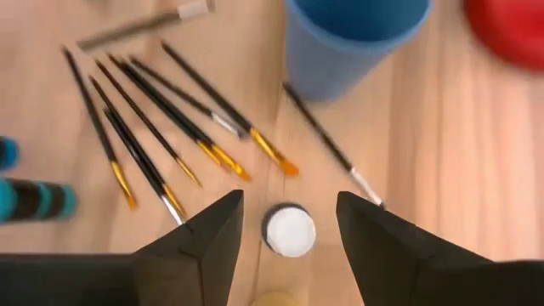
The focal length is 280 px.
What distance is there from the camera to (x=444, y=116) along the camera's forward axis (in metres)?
0.271

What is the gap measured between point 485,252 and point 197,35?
1.129ft

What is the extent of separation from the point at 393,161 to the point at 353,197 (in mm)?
185

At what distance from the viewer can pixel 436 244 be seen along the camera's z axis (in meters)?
0.064

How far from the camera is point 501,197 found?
25.7 centimetres

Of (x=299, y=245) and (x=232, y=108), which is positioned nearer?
(x=299, y=245)

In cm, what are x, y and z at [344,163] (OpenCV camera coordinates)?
(7.0, 0.8, 25.6)

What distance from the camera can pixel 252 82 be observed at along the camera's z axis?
10.72 inches

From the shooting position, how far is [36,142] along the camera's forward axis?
0.257 m

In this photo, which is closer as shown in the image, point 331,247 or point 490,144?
point 331,247

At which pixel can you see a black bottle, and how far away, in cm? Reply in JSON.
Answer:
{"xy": [289, 229], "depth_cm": 15.1}

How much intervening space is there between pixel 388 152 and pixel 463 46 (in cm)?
14.4

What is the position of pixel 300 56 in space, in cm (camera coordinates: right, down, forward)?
(2.1, -6.8, 19.1)

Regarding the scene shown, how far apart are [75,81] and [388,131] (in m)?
0.311

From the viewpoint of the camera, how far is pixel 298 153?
261 mm

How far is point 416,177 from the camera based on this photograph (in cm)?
25.9

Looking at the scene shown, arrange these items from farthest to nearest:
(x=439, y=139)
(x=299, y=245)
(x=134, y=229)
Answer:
(x=439, y=139)
(x=134, y=229)
(x=299, y=245)

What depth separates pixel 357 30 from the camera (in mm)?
224
